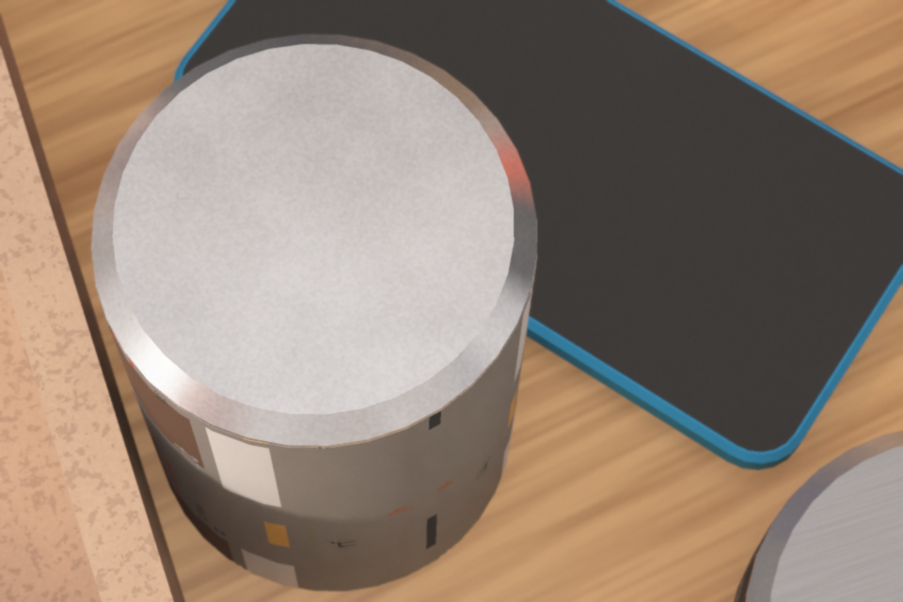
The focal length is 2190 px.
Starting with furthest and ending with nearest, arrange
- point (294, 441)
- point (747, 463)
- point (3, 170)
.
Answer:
point (747, 463) > point (3, 170) > point (294, 441)

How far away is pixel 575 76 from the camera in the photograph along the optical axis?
1.588 ft

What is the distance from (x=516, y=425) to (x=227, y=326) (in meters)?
0.12

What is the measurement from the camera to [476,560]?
0.45 m

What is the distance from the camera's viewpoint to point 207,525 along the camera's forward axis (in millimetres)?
432

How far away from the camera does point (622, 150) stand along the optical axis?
478mm

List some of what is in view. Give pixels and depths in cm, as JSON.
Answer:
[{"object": "can", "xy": [321, 303], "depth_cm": 35.6}]

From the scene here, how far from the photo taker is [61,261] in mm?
395

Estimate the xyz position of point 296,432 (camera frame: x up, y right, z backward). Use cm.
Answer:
(-2.1, -2.5, -35.0)

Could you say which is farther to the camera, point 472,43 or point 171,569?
point 472,43

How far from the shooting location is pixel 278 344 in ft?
1.16

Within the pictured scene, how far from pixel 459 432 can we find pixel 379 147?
5.1 cm

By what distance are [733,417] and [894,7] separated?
0.11 metres

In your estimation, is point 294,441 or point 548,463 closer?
point 294,441

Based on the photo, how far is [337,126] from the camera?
367mm

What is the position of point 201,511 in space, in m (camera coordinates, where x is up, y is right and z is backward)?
(-0.040, -0.048, -0.423)

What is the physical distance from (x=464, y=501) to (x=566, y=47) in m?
0.12

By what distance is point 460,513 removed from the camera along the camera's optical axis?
1.405ft
